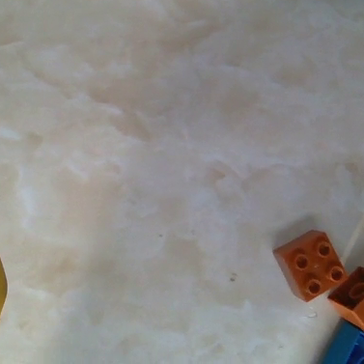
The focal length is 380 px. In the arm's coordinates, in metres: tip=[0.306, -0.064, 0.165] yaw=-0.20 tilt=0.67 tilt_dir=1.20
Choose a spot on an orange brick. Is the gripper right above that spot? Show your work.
Orange brick: at (313, 263)
Spot straight below the gripper: (152, 237)
Gap right in the image ≈ 0.097 m
Gap up in the image ≈ -0.015 m
Image right, in the arm's axes = (cos(yaw), sin(yaw)) = (cos(-0.20), sin(-0.20)) = (0.980, -0.199)
Image up, in the arm's axes = (-sin(yaw), cos(yaw)) = (0.199, 0.980)
Move = gap right × image right + gap up × image up = 0.097 × (0.980, -0.199) + (-0.015) × (0.199, 0.980) = (0.092, -0.034) m
Target = tip + move = (0.306, -0.064) + (0.092, -0.034) = (0.398, -0.098) m
Length of the move = √(0.092² + (-0.034)²) = 0.098 m
Lined up (within 0.02 m)? 0.098 ≥ 0.02, so no
